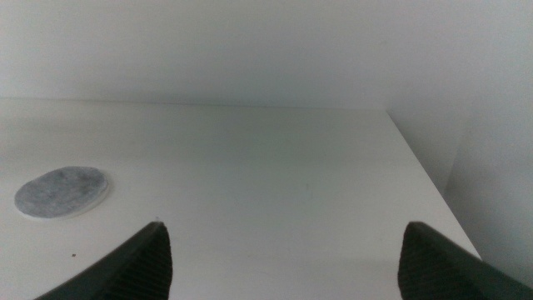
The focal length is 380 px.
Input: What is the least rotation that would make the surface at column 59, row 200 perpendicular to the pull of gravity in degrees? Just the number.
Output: 0
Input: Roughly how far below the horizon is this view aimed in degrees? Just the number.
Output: 28
